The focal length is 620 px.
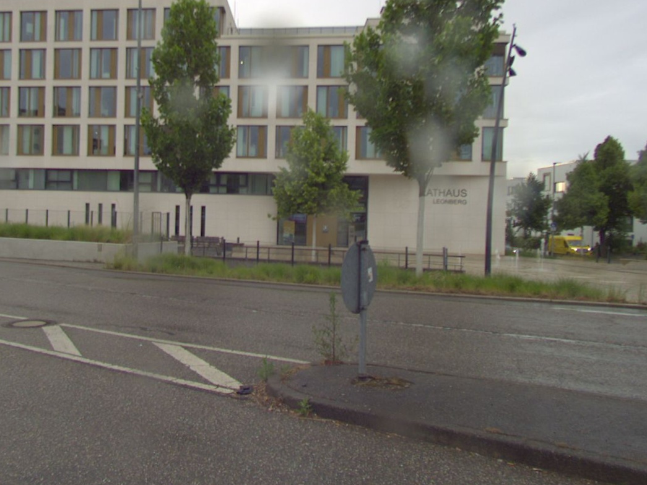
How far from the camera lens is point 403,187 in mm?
53061

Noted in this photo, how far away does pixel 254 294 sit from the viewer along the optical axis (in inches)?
497

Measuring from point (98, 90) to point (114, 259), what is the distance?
3816 cm

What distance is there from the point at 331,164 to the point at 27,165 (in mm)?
33593

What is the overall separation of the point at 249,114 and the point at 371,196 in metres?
12.2

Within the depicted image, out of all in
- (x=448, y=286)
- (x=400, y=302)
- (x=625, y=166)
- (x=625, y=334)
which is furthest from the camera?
(x=625, y=166)

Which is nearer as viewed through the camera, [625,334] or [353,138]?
[625,334]

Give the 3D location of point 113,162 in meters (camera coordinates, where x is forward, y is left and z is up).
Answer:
(50.37, 17.82, 6.62)

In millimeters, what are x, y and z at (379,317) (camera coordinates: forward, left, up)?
(9874, -824, -1115)

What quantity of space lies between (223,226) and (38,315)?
43.3 m

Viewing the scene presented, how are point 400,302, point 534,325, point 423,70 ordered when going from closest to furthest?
1. point 534,325
2. point 400,302
3. point 423,70

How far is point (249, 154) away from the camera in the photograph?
51.4 metres

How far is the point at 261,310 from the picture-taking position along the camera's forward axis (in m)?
10.4

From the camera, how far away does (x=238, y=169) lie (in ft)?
167

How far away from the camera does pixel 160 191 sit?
170 ft

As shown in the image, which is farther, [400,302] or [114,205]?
[114,205]

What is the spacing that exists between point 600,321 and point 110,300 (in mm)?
7980

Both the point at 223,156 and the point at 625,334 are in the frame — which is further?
the point at 223,156

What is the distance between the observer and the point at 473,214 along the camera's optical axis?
5219cm

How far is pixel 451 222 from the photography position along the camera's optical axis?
172 ft

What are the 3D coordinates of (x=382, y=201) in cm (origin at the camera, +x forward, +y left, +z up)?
(5342, -480, 332)

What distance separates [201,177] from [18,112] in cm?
4079

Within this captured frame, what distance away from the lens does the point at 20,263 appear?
18.8 m
